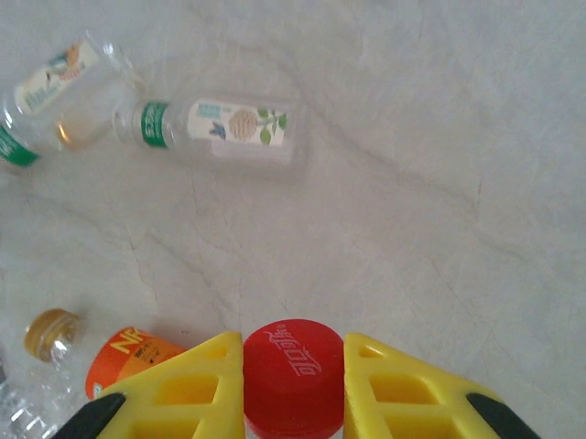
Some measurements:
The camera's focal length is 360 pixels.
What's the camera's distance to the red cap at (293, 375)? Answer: The z-distance from the camera to the red cap at (293, 375) is 7.7cm.
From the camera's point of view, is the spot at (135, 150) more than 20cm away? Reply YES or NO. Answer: YES.
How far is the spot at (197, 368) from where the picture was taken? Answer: The distance from the camera to the spot at (197, 368) is 7.2cm.
